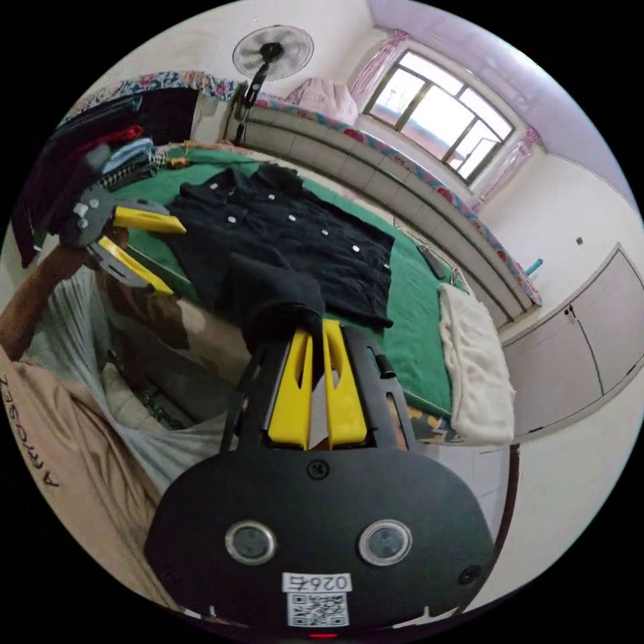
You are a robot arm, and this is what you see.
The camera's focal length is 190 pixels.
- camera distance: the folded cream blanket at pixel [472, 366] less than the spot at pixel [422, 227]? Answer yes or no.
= yes
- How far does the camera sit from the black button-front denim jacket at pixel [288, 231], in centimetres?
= 53.2
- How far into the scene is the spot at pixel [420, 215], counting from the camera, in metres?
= 1.526
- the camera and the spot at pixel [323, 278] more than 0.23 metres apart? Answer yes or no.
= yes
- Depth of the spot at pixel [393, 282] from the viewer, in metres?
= 0.638
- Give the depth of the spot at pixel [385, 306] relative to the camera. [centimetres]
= 52.4
